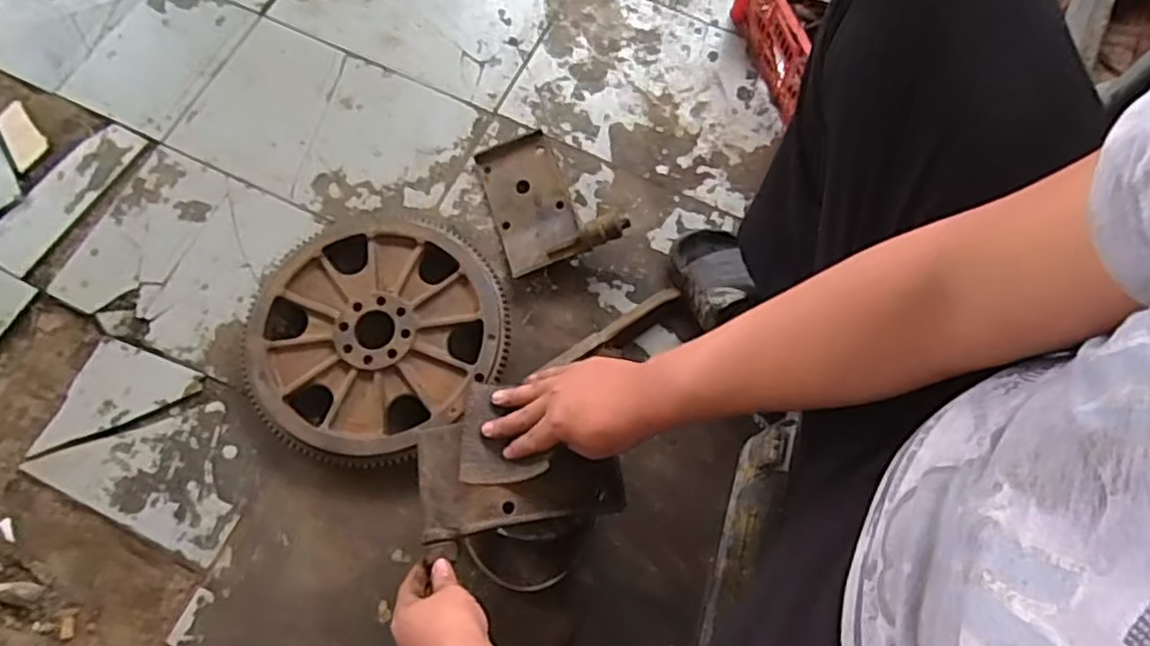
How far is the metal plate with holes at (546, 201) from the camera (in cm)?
94.7
